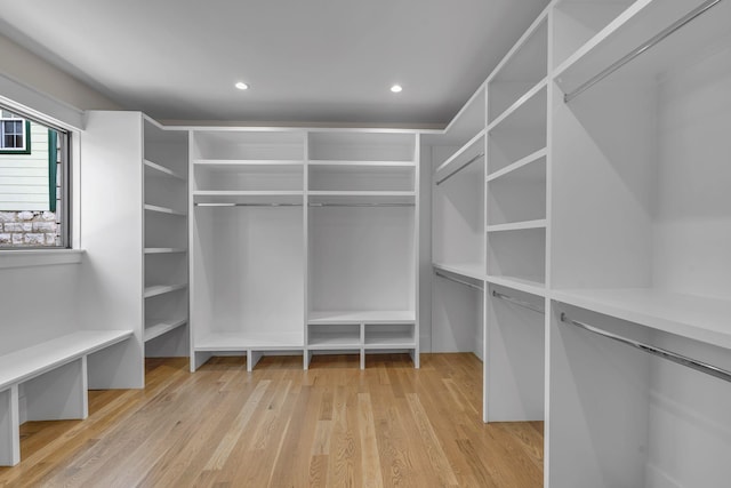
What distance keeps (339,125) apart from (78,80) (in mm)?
2239

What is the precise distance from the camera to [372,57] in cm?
261

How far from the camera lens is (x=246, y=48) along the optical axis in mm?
2482

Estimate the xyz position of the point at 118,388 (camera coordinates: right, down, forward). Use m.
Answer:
(-1.96, 1.14, 3.00)

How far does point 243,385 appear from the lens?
3088 millimetres

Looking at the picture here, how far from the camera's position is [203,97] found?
3316 mm

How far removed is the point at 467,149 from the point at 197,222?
245 centimetres

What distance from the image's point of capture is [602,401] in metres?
1.63

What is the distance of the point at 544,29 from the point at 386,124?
7.72 feet

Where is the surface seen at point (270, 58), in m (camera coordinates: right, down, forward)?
(-0.66, -1.28, 2.62)

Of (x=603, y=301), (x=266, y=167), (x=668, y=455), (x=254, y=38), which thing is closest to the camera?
(x=603, y=301)

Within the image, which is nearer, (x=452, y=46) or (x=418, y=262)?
(x=452, y=46)

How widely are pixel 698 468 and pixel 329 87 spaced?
312cm

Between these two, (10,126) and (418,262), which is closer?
(10,126)

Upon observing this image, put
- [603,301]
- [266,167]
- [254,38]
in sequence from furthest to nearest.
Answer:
[266,167] → [254,38] → [603,301]

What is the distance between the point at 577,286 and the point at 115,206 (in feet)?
10.6

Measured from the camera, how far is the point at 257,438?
7.34 feet

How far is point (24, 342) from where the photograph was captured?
2500 mm

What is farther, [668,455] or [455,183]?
[455,183]

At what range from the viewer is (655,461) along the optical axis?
1.64 metres

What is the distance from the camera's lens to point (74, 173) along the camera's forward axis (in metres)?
2.95

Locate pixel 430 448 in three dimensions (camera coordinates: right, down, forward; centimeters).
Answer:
(36, 114, 212)

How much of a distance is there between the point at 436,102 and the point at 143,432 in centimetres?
334
